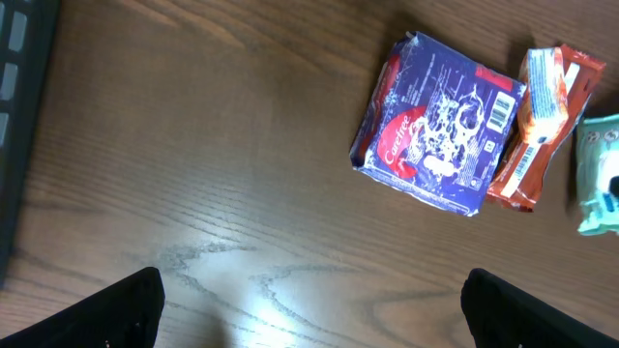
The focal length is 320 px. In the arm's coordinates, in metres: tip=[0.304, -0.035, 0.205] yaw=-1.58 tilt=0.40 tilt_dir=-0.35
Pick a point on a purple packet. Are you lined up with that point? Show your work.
Purple packet: pixel (428, 143)
Going straight down, the gripper lands at: (280, 191)
Offset right in the picture ~ 0.119 m
Offset up in the picture ~ 0.047 m
Picture right, in the arm's axes = (cos(yaw), sin(yaw)) = (cos(-1.58), sin(-1.58)) = (-0.009, -1.000)
Picture up, in the arm's axes = (-sin(yaw), cos(yaw)) = (1.000, -0.009)
Move = offset right * picture right + offset up * picture up = 0.119 * (-0.009, -1.000) + 0.047 * (1.000, -0.009) = (0.046, -0.119) m
Goal = tip + move = (0.304, -0.035) + (0.046, -0.119) = (0.350, -0.154) m
Length of the move = sqrt(0.046**2 + (-0.119)**2) = 0.128 m
Lined up (within 0.02 m)? 0.128 >= 0.02, so no
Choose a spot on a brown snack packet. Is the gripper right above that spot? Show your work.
Brown snack packet: pixel (515, 191)
Going straight down, the gripper lands at: (280, 191)
Offset right in the picture ~ 0.229 m
Offset up in the picture ~ 0.002 m
Picture right, in the arm's axes = (cos(yaw), sin(yaw)) = (cos(-1.58), sin(-1.58)) = (-0.009, -1.000)
Picture up, in the arm's axes = (-sin(yaw), cos(yaw)) = (1.000, -0.009)
Move = offset right * picture right + offset up * picture up = 0.229 * (-0.009, -1.000) + 0.002 * (1.000, -0.009) = (0.000, -0.229) m
Goal = tip + move = (0.304, -0.035) + (0.000, -0.229) = (0.304, -0.264) m
Length of the move = sqrt(0.000**2 + (-0.229)**2) = 0.229 m
Lined up (within 0.02 m)? 0.229 >= 0.02, so no
